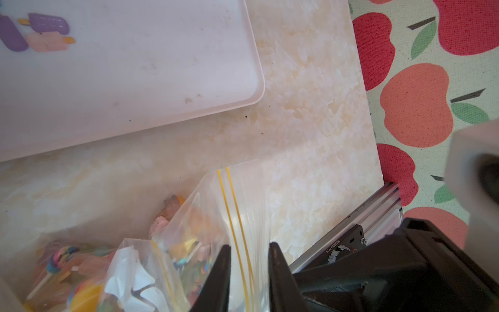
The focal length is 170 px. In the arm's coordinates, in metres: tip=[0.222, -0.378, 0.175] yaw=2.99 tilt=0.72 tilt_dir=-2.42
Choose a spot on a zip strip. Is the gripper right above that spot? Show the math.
Zip strip: at (217, 170)
Spot straight below the gripper: (188, 200)
Error right in the image ~ 0.041 m
Error up in the image ~ 0.037 m
Image right, in the arm's axes = (cos(yaw), sin(yaw)) = (cos(2.99), sin(2.99)) = (-0.989, 0.151)
Image up, in the arm's axes = (-sin(yaw), cos(yaw)) = (-0.151, -0.989)
Move = error right * image right + error up * image up = 0.041 * (-0.989, 0.151) + 0.037 * (-0.151, -0.989) = (-0.046, -0.030) m
New position = tip + move = (0.222, -0.378) + (-0.046, -0.030) = (0.176, -0.408) m
Length of the move = sqrt((-0.046)**2 + (-0.030)**2) = 0.055 m
Lined up (within 0.02 m)? 0.055 >= 0.02, so no
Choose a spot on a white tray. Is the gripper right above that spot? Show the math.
White tray: at (160, 63)
Spot straight below the gripper: (188, 200)
Error right in the image ~ -0.037 m
Error up in the image ~ 0.165 m
Image right, in the arm's axes = (cos(yaw), sin(yaw)) = (cos(2.99), sin(2.99)) = (-0.989, 0.151)
Image up, in the arm's axes = (-sin(yaw), cos(yaw)) = (-0.151, -0.989)
Move = error right * image right + error up * image up = -0.037 * (-0.989, 0.151) + 0.165 * (-0.151, -0.989) = (0.012, -0.169) m
New position = tip + move = (0.222, -0.378) + (0.012, -0.169) = (0.234, -0.547) m
Length of the move = sqrt(0.012**2 + (-0.169)**2) = 0.169 m
Lined up (within 0.02 m)? 0.169 >= 0.02, so no
